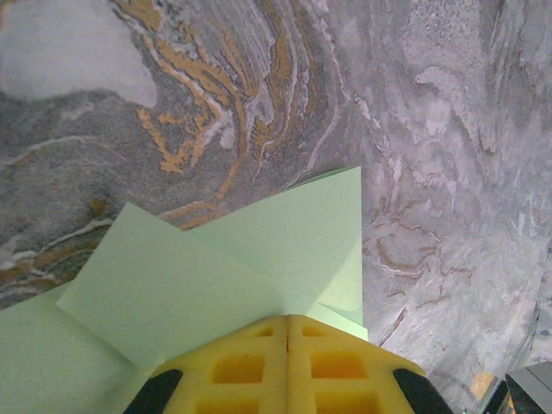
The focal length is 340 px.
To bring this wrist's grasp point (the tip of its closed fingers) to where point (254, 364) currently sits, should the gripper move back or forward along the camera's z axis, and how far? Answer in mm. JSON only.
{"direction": "back", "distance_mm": 22}

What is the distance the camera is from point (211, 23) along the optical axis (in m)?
0.064

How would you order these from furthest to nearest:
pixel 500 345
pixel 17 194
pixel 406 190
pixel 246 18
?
pixel 500 345, pixel 406 190, pixel 246 18, pixel 17 194

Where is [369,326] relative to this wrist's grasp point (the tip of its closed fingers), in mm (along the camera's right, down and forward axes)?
(34, 12, 40)

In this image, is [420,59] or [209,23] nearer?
[209,23]

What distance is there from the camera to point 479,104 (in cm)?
17.4

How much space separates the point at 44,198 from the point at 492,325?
1.188ft

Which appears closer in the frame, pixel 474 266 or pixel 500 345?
pixel 474 266

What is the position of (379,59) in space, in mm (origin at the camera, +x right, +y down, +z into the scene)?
(30, -46, 104)

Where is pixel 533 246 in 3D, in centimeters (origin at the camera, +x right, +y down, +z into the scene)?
(29.2, 4.5, 38.6)

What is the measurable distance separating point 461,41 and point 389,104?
6.3 cm

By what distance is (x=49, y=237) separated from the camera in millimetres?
52

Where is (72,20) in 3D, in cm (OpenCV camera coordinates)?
(-3.0, -2.7, 4.9)

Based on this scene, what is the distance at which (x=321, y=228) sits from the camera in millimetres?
98

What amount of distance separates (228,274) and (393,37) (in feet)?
0.295

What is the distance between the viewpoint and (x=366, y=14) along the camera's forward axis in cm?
9.5

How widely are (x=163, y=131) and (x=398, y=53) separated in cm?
8.6

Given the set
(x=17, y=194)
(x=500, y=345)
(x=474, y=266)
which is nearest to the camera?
(x=17, y=194)

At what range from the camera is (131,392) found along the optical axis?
6.6 cm

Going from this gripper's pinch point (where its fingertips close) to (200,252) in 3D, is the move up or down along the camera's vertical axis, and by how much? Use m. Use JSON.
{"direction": "up", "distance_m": 0.026}

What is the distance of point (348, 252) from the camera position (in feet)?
0.360

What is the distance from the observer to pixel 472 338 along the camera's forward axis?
0.259 meters

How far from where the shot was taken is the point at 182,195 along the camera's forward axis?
0.217ft

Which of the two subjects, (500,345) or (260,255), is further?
(500,345)

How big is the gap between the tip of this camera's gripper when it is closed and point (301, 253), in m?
0.023

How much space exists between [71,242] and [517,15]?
24.2cm
